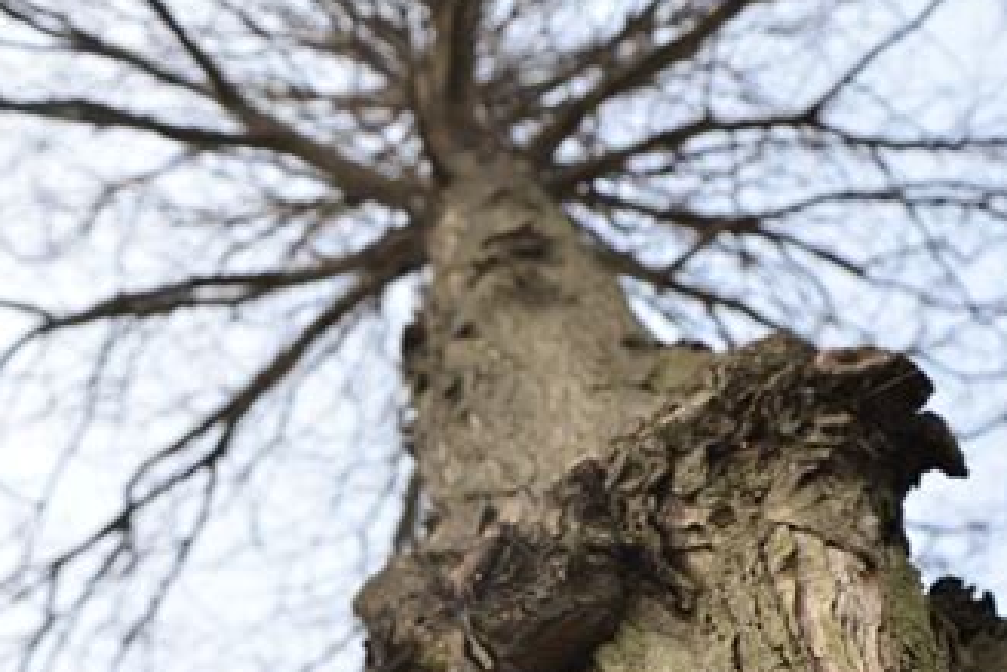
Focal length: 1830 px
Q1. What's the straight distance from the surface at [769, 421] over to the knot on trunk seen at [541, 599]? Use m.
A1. 0.175 metres.

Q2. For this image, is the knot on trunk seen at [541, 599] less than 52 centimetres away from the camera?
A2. No.

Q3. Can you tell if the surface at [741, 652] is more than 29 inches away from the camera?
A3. Yes.

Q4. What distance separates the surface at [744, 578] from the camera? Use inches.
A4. 38.7 inches.

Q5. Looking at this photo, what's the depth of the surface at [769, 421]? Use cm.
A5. 104.6 centimetres.

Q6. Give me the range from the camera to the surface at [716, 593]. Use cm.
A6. 98.5 centimetres.

